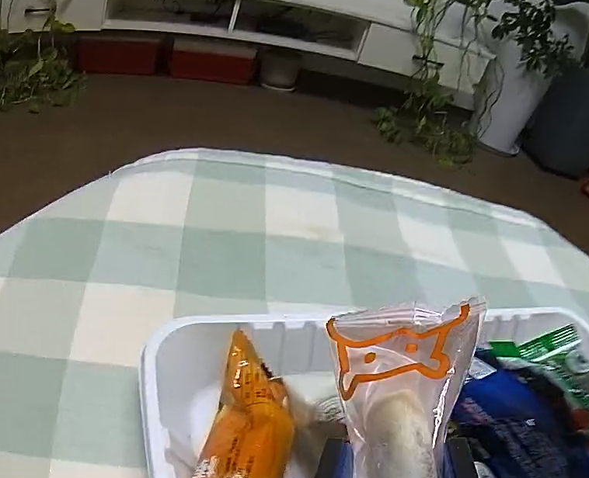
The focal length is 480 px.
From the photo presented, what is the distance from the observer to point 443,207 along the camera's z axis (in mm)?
433

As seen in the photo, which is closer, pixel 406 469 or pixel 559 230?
pixel 406 469

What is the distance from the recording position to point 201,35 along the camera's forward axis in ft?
5.918

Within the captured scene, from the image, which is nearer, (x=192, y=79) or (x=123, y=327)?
(x=123, y=327)

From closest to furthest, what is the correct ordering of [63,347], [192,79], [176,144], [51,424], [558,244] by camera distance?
1. [51,424]
2. [63,347]
3. [558,244]
4. [176,144]
5. [192,79]

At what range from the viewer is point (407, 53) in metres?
1.814

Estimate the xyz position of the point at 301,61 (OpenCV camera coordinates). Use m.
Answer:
(0.004, -0.799, 2.066)

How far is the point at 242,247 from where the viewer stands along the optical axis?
1.061ft

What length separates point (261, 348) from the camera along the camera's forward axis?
24.0 cm

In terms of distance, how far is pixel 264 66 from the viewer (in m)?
1.966

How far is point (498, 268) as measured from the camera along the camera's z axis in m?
0.380

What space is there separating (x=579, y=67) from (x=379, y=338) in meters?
2.281

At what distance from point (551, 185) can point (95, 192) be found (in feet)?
7.167

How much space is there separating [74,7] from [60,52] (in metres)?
0.194

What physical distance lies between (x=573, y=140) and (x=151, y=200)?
2.260 metres

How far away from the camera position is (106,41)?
173.4cm

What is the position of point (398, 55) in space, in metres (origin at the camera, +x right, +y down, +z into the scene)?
(0.380, -0.755, 1.821)

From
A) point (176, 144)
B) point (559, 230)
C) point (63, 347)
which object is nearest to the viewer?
point (63, 347)

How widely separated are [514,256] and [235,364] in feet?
0.973

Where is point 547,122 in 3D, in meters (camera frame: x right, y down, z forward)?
(1.186, -0.622, 2.076)

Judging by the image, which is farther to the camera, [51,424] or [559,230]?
[559,230]

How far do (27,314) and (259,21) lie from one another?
73.14 inches

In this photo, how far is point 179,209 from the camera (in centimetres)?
34.1
